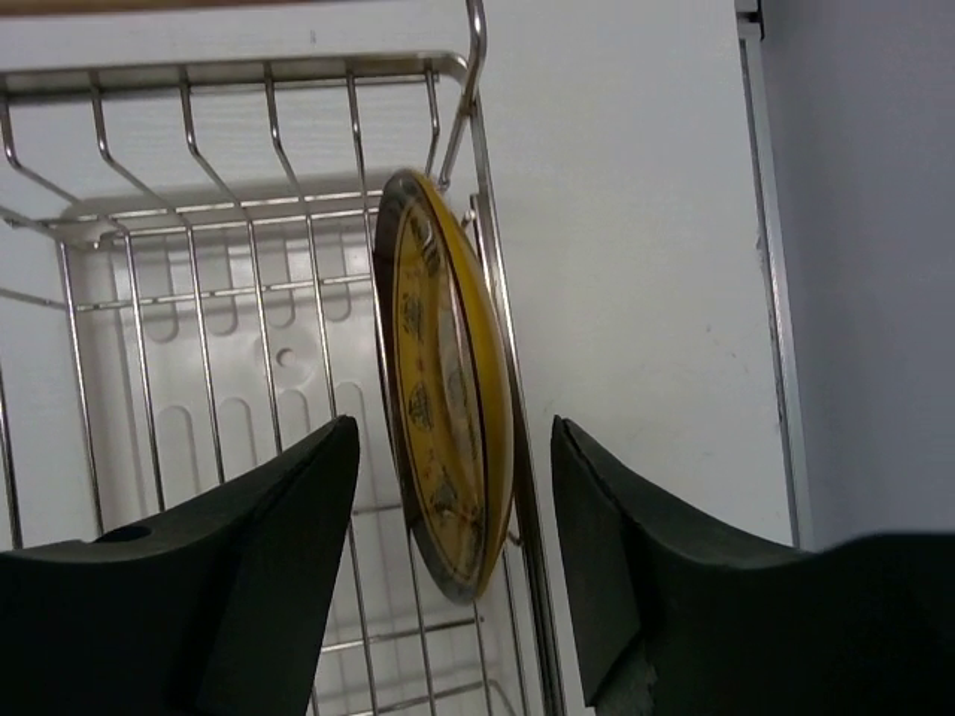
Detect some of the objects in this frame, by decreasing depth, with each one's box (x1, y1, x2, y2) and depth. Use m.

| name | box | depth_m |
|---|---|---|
| metal dish rack | [0, 0, 566, 716] | 0.287 |
| yellow plate | [373, 170, 515, 603] | 0.241 |

